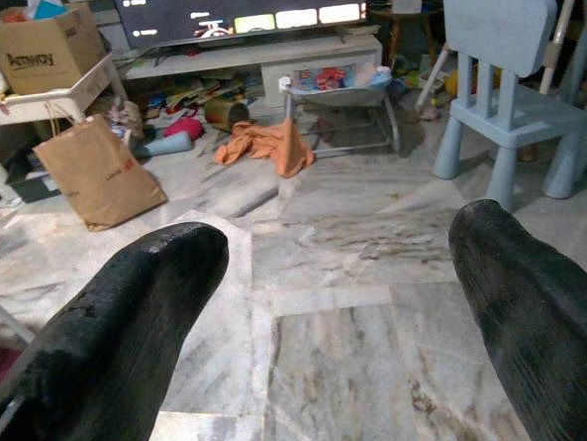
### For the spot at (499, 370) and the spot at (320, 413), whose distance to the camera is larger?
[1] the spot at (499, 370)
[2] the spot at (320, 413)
2

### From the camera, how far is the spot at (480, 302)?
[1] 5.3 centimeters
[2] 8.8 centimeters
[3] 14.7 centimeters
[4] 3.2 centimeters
2

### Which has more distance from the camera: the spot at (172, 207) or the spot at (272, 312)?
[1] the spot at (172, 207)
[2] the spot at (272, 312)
1

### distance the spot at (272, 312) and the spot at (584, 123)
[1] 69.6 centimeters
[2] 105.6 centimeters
2

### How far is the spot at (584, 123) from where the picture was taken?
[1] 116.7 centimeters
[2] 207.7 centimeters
1

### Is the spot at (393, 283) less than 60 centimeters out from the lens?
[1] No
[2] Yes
1

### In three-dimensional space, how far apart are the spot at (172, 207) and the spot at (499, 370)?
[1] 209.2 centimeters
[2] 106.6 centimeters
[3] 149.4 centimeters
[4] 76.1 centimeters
3

